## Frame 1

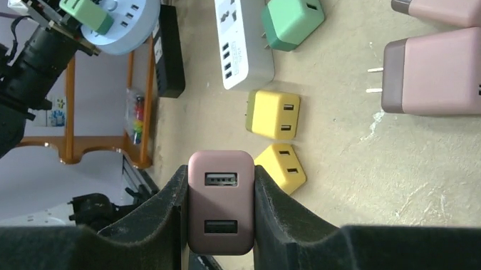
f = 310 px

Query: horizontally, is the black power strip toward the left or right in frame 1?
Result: Left.
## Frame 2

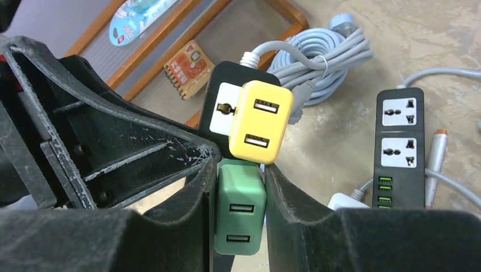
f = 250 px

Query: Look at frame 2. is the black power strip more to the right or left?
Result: Right.
